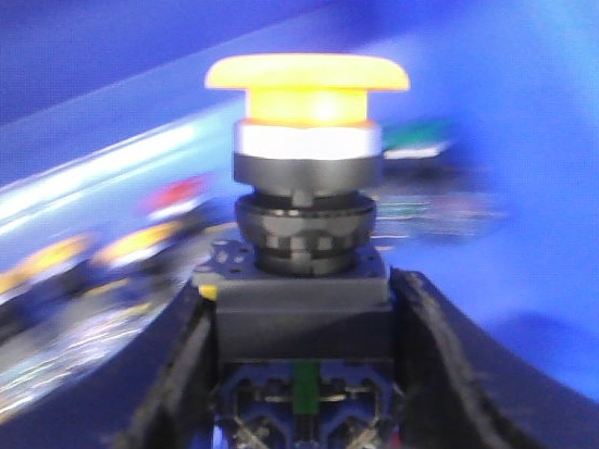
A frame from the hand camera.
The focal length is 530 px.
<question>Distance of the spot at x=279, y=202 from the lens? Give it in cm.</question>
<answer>approx. 9.6 cm</answer>
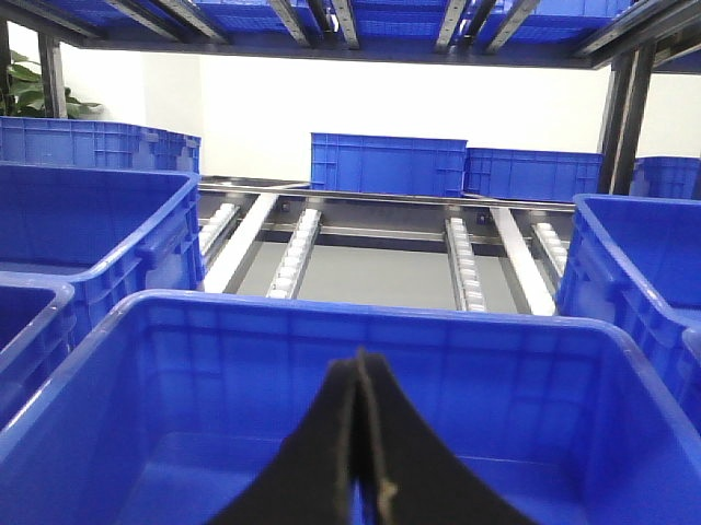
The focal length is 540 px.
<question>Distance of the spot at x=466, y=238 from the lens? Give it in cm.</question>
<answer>approx. 105.2 cm</answer>
